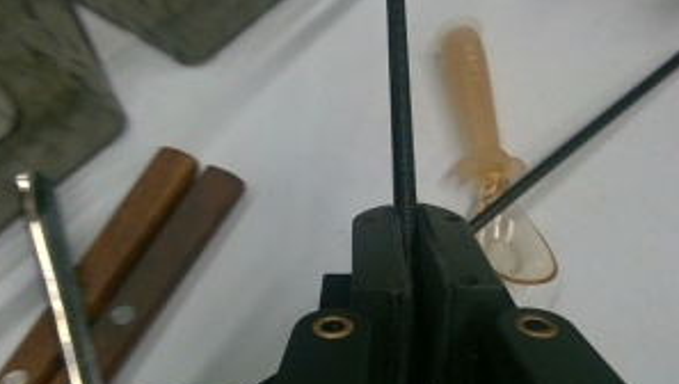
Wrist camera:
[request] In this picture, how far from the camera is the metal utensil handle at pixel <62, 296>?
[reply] approximately 0.151 metres
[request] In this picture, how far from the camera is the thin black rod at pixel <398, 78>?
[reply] approximately 0.122 metres
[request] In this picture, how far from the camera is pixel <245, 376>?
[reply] approximately 0.155 metres
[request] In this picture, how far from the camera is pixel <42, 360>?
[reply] approximately 0.144 metres
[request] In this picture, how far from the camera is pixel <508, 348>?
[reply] approximately 0.065 metres
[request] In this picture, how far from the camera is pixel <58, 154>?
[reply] approximately 0.181 metres
